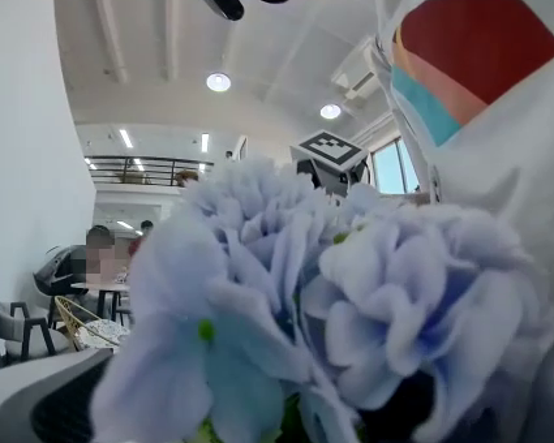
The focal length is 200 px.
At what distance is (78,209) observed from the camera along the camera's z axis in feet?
5.99

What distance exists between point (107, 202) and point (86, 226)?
2.45 metres

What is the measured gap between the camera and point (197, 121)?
17.351 feet

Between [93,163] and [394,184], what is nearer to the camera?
[93,163]

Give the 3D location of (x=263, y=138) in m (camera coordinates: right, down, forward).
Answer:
(-0.360, -2.672, 6.254)

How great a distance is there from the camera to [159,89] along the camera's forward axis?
14.794 feet

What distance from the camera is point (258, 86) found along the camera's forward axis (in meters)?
5.30

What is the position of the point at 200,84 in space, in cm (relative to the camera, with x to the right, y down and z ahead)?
(-199.9, -402.4, 490.7)

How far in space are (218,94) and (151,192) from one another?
344.2 centimetres

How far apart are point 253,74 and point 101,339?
6.31m

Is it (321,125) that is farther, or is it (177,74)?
(321,125)

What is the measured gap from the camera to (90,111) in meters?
3.79

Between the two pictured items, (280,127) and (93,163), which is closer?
(93,163)

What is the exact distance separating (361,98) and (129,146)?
712.2 cm

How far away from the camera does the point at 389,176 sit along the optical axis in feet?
19.13

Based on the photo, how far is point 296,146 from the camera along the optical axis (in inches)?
8.37

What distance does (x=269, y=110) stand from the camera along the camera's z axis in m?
5.95

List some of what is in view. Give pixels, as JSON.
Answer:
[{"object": "flowers", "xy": [344, 297]}]
